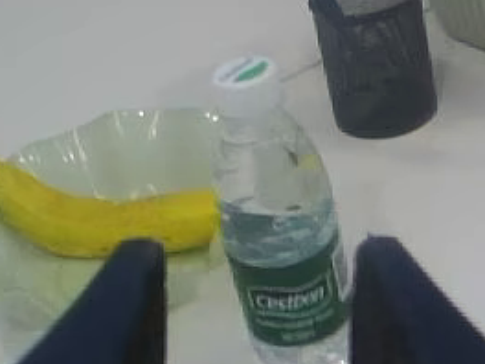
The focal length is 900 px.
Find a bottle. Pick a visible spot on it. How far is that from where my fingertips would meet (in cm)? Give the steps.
Where the fingertips would meet: at (256, 303), depth ~ 12.0 cm
Bottle: at (281, 238), depth ~ 43.1 cm
Forward = object depth - fingertip depth = 43.1 - 12.0 = 31.1 cm
Right of the fingertips ~ 1.8 cm
Down from the fingertips ~ 5.1 cm
Total distance = sqrt(forward**2 + right**2 + down**2) = sqrt(31.1**2 + 1.8**2 + 5.1**2) = 31.6 cm
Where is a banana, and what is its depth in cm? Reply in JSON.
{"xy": [68, 225], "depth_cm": 60.5}
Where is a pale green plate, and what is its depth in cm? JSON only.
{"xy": [125, 155], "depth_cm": 67.0}
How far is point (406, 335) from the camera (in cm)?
9.1
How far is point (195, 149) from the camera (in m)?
0.648
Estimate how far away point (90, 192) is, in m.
0.663
